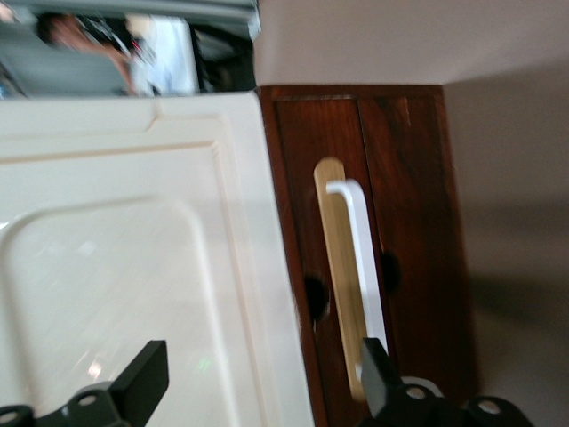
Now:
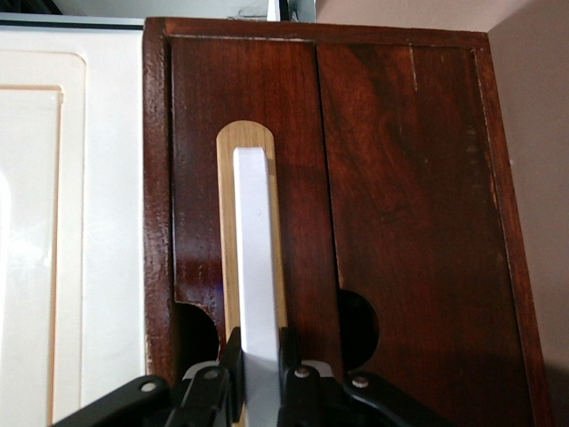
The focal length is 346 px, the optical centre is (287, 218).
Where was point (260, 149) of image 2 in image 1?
[355, 181]
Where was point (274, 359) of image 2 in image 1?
[377, 297]
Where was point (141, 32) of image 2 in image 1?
[255, 97]
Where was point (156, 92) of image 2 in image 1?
[274, 142]
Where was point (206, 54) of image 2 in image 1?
[298, 112]
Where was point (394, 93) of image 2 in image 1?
[399, 131]
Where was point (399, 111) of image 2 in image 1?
[402, 142]
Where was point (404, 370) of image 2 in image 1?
[413, 290]
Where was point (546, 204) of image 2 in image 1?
[472, 192]
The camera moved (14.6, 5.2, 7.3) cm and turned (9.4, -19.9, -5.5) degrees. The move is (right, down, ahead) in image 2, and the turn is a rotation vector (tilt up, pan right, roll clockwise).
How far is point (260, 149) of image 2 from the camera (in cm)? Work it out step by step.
Same point in image 1: (355, 181)
Lens distortion: small
Corrected for the turn = (355, 181) rotated by (-9.4, 19.9, 5.5) degrees = (496, 251)
Shift in x = 496 - 260 = 236 px
Pixels from centre = 496 - 287 = 209 px
Depth = (focal length · move right - pixels from centre · move ahead) / shift = (346 · 14.6 - 209 · 7.3) / 236 = (5051.6 - 1525.7) / 236 = 3525.9 / 236 = 14.9 cm
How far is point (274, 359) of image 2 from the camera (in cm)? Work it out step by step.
Same point in image 1: (377, 297)
Lens distortion: small
Corrected for the turn = (377, 297) rotated by (-9.4, 19.9, 5.5) degrees = (522, 398)
Shift in x = 522 - 274 = 248 px
Pixels from centre = 522 - 287 = 235 px
Depth = (focal length · move right - pixels from centre · move ahead) / shift = (346 · 14.6 - 235 · 7.3) / 248 = (5051.6 - 1715.5) / 248 = 3336.1 / 248 = 13.5 cm
